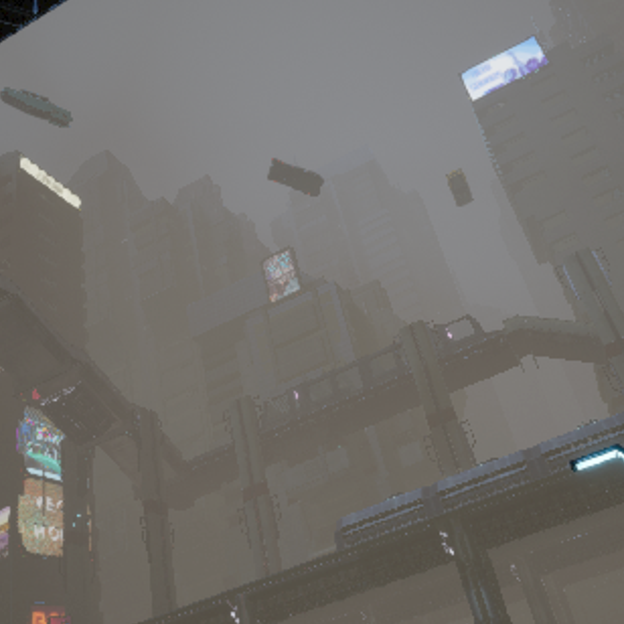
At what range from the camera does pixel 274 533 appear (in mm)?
50102

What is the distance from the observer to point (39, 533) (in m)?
57.0

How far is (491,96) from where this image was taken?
77.7m

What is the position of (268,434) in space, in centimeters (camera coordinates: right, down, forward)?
(-340, 1091, 5653)

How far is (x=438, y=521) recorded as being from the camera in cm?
3419

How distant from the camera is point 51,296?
73.2m

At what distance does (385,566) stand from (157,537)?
21.5m

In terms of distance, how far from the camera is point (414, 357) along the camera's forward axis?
50.8 metres

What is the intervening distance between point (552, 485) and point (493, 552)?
16.9 m

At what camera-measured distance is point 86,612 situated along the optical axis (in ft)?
163

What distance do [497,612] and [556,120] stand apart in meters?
58.6

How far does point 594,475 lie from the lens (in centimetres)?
3112

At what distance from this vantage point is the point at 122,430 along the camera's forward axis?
180ft

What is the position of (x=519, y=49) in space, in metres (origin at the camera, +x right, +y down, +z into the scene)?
(25.65, -31.38, 78.65)

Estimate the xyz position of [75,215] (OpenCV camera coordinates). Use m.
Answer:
(-28.09, -11.27, 84.40)

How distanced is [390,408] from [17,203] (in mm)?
47385
